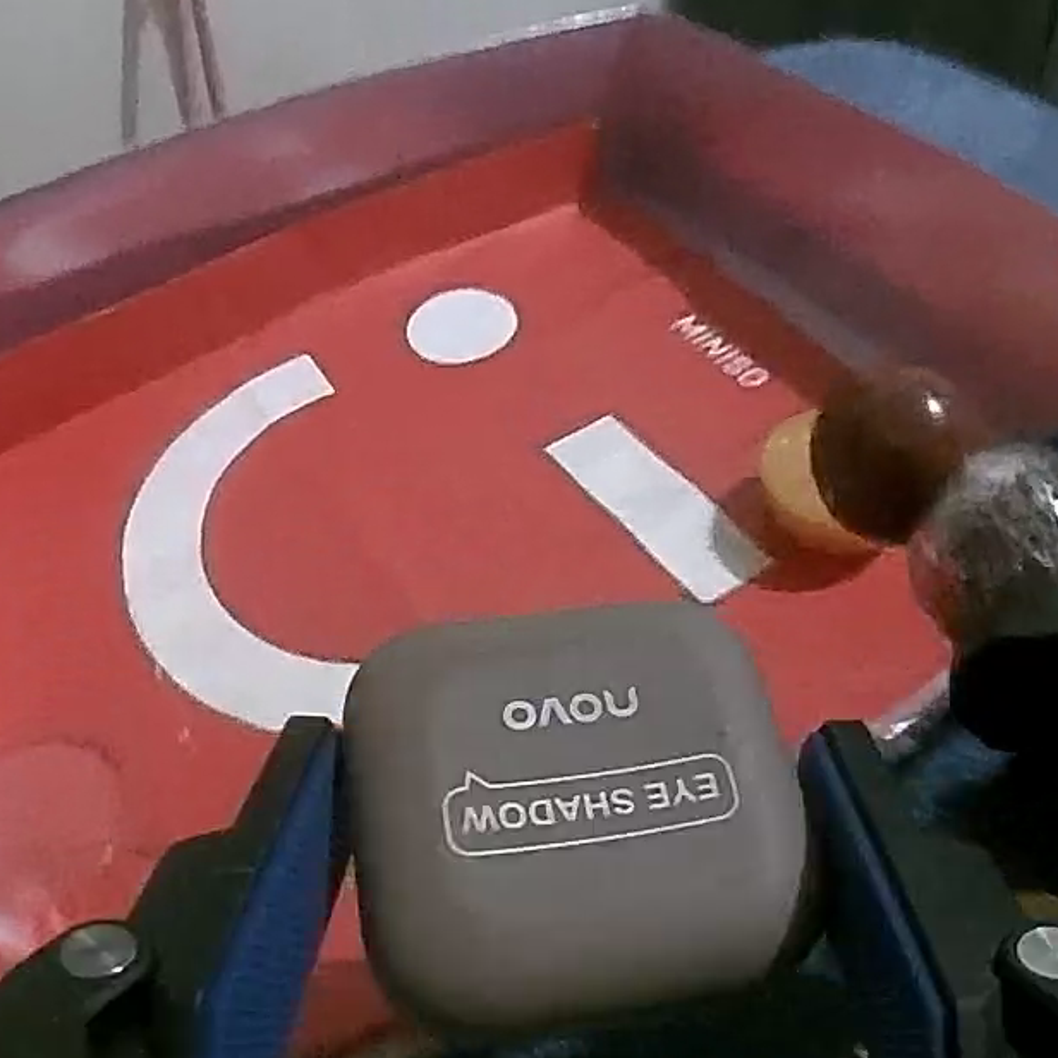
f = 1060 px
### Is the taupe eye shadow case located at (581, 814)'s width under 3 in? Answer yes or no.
Yes.

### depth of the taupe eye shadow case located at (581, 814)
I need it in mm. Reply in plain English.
Measured from the camera, the taupe eye shadow case located at (581, 814) is 102 mm away.

